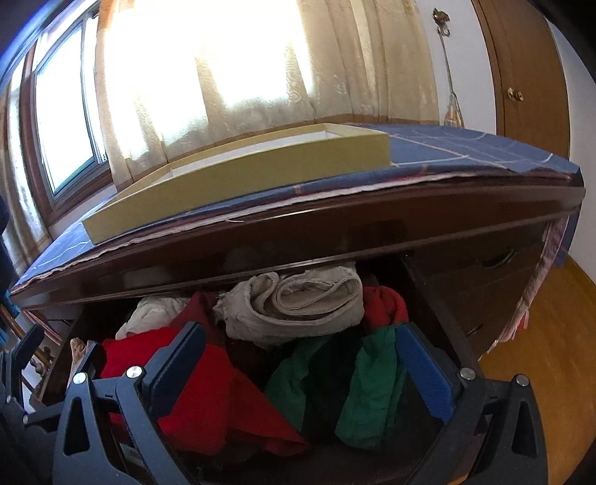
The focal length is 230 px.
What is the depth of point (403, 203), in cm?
14.1
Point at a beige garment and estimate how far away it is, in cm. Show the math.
Location: (265, 310)
Endpoints: (283, 277), (295, 338)
Size in pixels = √((295 - 283)² + (338 - 277)²) = 62 px
True size ≈ 4.6 cm
Distance = focal length × true size / size in pixels = 230 × 4.6 / 62 = 17.1 cm
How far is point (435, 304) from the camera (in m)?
0.146
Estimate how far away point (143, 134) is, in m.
0.544
